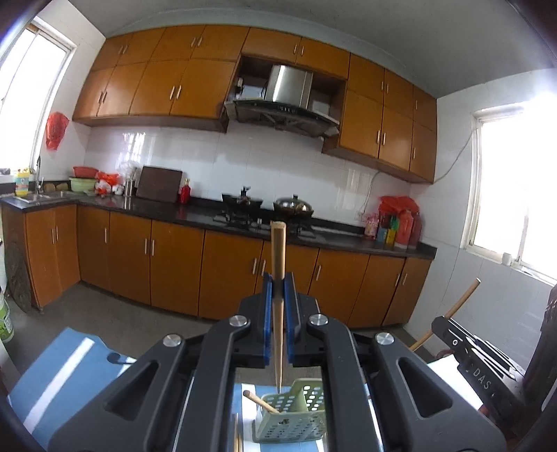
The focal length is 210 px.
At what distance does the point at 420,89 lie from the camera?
151.6 centimetres

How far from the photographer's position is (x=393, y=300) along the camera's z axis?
63.26 inches

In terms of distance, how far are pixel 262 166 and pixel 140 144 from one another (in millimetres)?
1249

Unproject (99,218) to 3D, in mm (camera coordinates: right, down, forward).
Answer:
(-1324, -64, 1182)

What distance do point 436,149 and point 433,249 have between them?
3.370ft

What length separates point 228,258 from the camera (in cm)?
136.0

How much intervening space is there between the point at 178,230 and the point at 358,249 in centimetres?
124.5

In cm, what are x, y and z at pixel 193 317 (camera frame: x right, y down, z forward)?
(-65.4, 70.2, 146.9)

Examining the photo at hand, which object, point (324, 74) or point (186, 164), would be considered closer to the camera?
point (324, 74)

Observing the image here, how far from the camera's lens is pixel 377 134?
5.076 feet

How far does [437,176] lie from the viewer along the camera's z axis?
5.449 ft

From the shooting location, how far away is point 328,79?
1507 mm

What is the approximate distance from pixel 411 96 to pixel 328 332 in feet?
7.764

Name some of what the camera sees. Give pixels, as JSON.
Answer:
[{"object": "green basket", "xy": [296, 422]}]

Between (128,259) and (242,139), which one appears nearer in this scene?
(128,259)

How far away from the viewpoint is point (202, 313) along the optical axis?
4.629 feet

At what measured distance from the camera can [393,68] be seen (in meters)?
1.480
